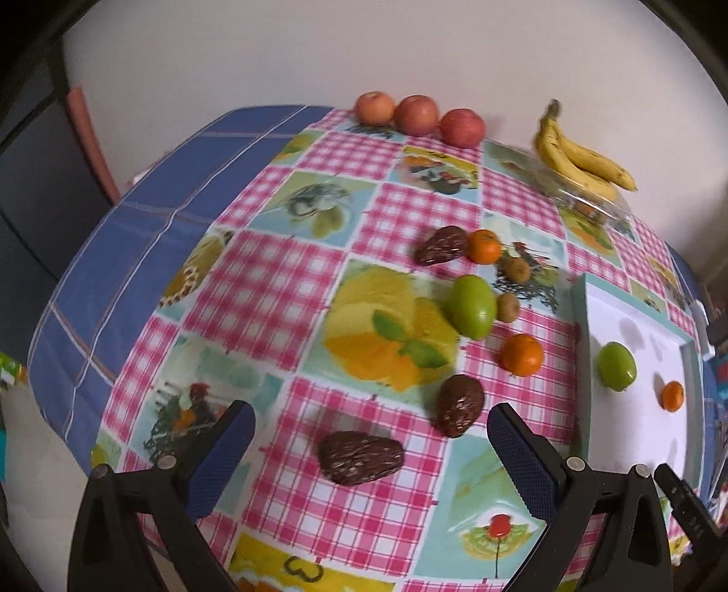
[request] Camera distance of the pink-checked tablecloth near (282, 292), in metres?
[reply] Approx. 0.238 m.
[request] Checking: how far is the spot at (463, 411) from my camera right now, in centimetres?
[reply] Approx. 17.1 cm.
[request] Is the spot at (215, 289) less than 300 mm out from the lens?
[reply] Yes.
